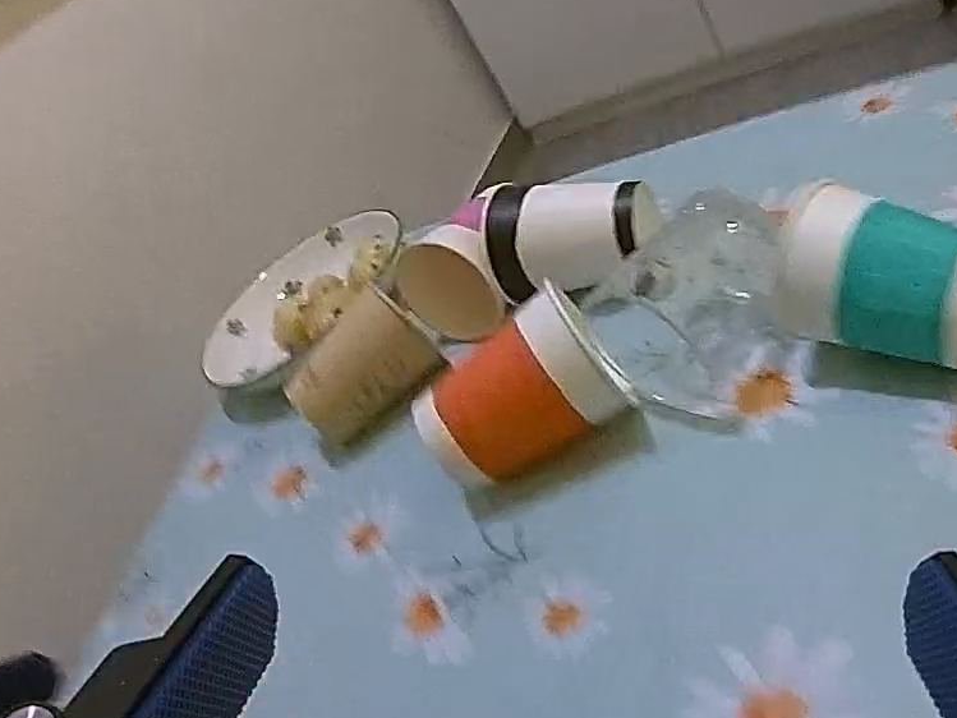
The brown paper cup at (364, 363) less wide than 2 inches? Answer yes or no.
no
Need the brown paper cup at (364, 363)'s length.
I'd guess 3.6 inches.
From this vantage point, how far off is the teal-sleeved cup at (898, 281)?
Roughly 11.3 inches from the viewpoint.
Work out whether the orange-sleeved cup at (527, 403) or the black-banded white cup at (567, 229) is the more distant one.
the black-banded white cup
What's the distance between the teal-sleeved cup at (898, 281) and the black-banded white cup at (567, 229)?
The distance is about 8.1 inches.
